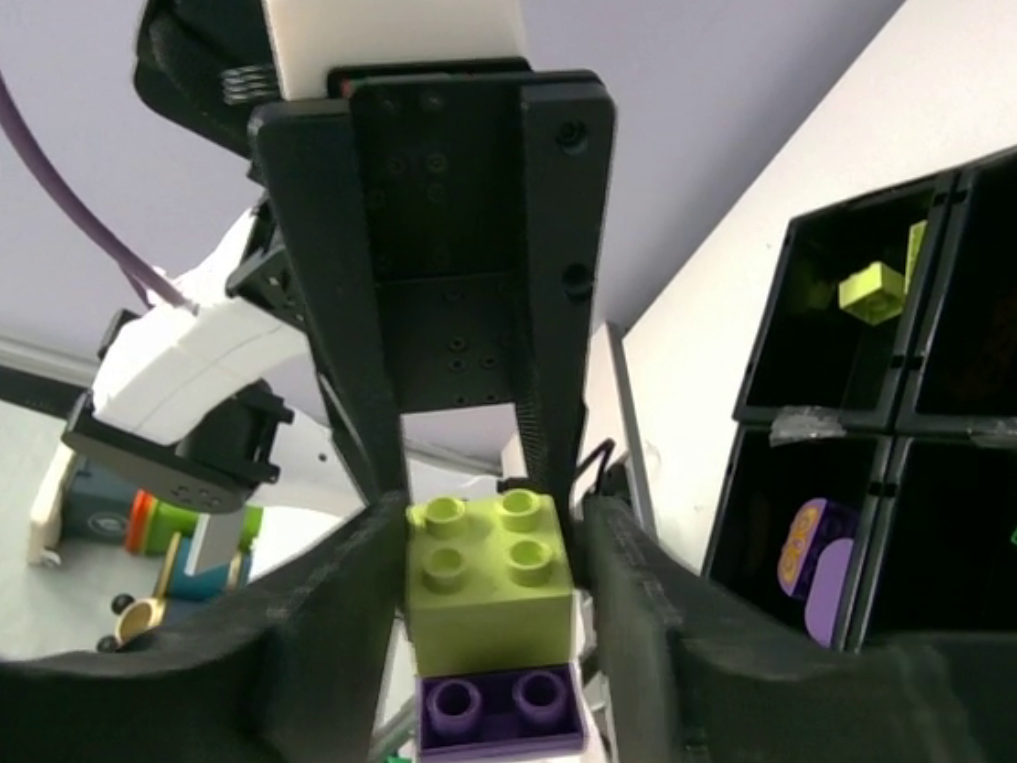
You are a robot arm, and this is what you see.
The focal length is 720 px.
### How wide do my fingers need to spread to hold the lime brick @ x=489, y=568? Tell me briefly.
The true width of the lime brick @ x=489, y=568 is 0.031 metres.

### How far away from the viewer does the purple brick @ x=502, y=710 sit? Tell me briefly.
The purple brick @ x=502, y=710 is at a depth of 0.140 metres.

